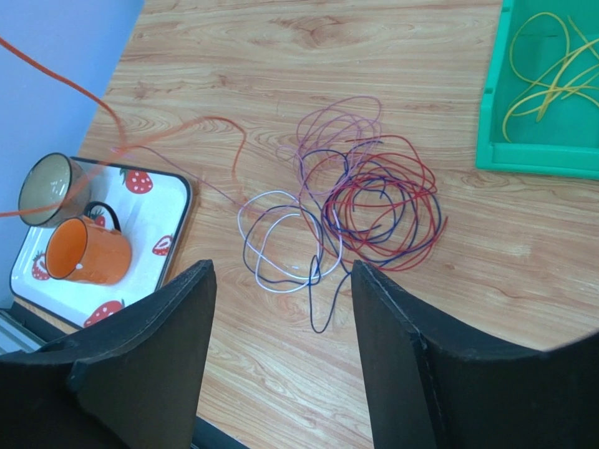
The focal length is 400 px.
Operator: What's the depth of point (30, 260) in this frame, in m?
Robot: 0.707 meters
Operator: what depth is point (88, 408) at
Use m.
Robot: 0.056 meters
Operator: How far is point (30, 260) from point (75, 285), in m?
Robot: 0.142 meters
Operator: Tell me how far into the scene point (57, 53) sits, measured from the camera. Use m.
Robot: 0.727 meters
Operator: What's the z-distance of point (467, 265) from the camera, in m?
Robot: 0.417 meters
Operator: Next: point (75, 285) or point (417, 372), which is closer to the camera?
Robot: point (417, 372)
